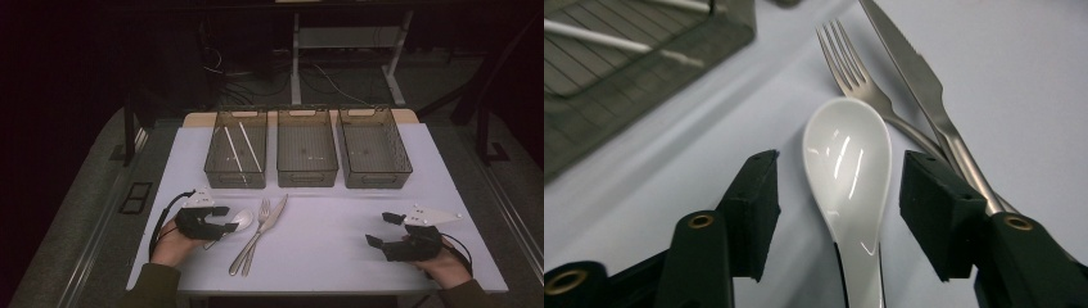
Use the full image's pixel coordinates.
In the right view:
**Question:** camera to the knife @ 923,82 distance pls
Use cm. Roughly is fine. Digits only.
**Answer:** 16

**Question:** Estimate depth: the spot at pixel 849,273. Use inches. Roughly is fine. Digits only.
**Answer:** 5

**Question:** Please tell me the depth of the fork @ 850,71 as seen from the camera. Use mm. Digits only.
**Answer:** 173

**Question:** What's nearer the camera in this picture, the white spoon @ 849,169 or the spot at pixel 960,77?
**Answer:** white spoon @ 849,169

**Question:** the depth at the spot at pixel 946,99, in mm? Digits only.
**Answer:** 174

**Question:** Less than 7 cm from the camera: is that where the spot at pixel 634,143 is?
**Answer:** no

